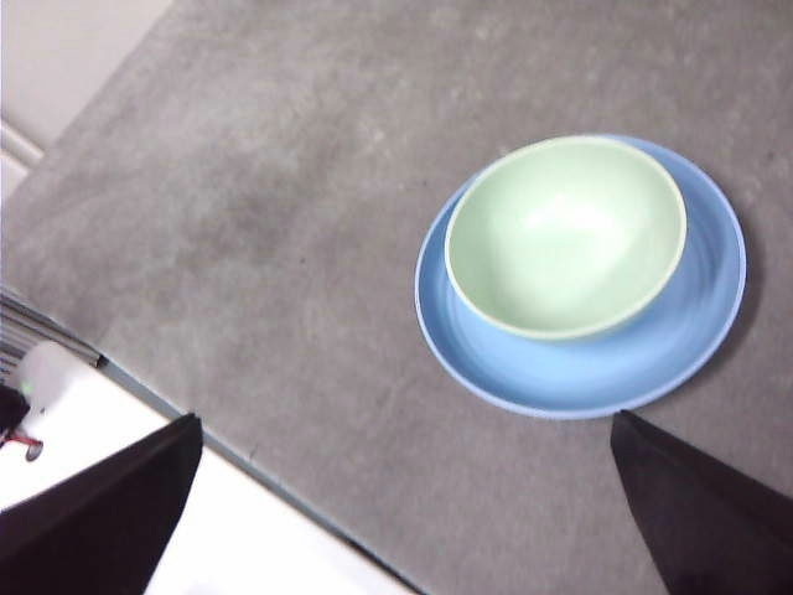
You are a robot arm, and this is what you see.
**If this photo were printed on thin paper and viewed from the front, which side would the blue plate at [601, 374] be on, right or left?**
right

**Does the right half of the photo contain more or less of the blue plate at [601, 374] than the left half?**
more

